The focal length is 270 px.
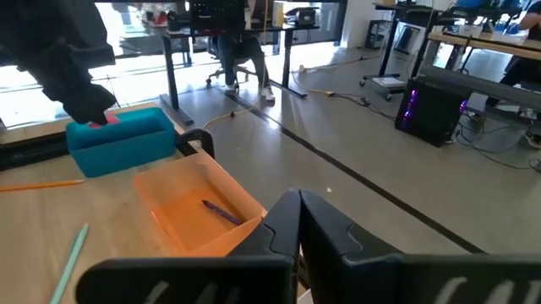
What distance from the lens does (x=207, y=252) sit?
1.090 feet

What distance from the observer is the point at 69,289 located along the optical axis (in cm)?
33.6

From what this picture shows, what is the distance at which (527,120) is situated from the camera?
2.38 meters

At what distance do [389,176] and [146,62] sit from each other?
3153 millimetres

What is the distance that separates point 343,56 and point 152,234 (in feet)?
16.59

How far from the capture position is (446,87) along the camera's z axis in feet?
7.53

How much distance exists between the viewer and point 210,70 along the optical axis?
3.61 m

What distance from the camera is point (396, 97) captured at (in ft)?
11.10

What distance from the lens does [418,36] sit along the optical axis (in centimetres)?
476.4

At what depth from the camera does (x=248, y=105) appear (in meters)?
3.00

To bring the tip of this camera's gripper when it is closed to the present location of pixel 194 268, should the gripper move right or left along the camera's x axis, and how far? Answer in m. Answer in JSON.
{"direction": "left", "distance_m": 0.021}

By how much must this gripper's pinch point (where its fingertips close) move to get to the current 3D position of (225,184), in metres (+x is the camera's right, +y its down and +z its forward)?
(-0.096, 0.036, 0.352)

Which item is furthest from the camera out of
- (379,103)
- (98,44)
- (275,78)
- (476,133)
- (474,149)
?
(275,78)

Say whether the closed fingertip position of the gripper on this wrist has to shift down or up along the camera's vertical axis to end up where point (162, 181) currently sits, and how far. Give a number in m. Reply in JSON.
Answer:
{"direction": "down", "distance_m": 0.030}

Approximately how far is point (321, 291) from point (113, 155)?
1.795 ft

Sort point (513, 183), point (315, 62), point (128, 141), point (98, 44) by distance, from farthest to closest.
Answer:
point (315, 62) > point (513, 183) > point (128, 141) > point (98, 44)

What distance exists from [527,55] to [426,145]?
3.031 feet

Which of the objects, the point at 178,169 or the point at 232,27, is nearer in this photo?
the point at 178,169

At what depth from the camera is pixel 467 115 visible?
2827mm

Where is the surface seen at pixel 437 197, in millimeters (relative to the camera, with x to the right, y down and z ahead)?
(1101, 307, 1859)

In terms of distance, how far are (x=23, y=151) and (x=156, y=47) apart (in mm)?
3328

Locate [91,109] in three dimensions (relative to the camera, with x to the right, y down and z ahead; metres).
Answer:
(-0.278, -0.065, 0.409)

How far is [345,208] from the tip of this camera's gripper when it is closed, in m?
1.71

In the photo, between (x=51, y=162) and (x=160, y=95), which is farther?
(x=160, y=95)

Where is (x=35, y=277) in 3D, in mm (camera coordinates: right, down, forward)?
(-308, 160, 347)

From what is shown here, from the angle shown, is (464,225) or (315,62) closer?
(464,225)

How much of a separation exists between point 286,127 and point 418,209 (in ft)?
4.36
